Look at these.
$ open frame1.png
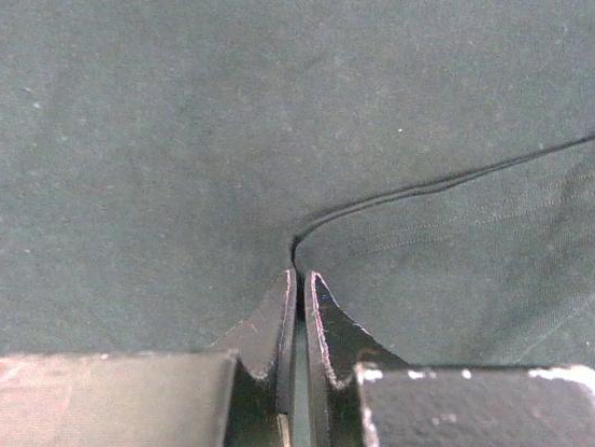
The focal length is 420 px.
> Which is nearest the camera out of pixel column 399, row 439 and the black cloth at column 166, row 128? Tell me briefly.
The closer one is pixel column 399, row 439.
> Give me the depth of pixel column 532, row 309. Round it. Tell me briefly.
Depth: 8 in.
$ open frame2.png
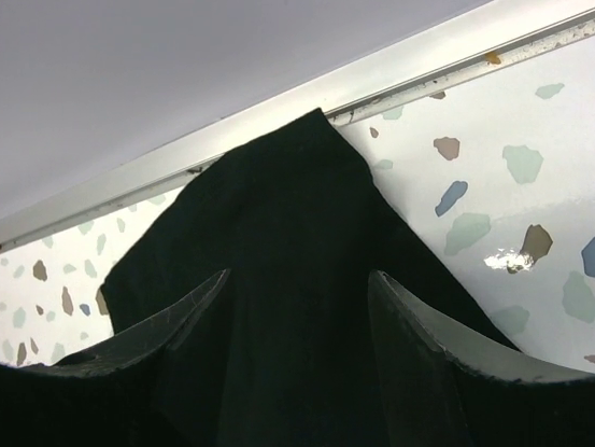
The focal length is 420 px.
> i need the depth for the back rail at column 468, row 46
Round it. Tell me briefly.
Maybe 7 in.
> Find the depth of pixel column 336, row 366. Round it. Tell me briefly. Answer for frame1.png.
It's about 3 in away.
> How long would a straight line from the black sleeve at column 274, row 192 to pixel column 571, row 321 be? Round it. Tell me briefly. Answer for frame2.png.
approx 5 in
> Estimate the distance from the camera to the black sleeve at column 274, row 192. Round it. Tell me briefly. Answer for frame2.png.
8 in, roughly.
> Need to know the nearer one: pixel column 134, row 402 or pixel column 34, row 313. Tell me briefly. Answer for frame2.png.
Pixel column 134, row 402, I think.
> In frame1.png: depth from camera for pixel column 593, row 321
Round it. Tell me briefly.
Its depth is about 8 in.
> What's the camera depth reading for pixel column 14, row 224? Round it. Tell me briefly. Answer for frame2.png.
Approximately 14 in.
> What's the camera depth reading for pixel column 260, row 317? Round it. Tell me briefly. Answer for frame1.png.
The camera is 4 in from pixel column 260, row 317.
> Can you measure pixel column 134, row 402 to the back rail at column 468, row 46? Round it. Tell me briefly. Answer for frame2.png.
Somewhere around 7 in.
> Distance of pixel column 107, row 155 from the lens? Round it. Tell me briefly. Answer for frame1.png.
Pixel column 107, row 155 sits about 7 in away.
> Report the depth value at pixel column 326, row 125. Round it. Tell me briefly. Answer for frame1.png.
Its depth is about 6 in.
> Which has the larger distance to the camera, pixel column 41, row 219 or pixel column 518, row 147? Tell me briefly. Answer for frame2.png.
Pixel column 41, row 219 is farther.
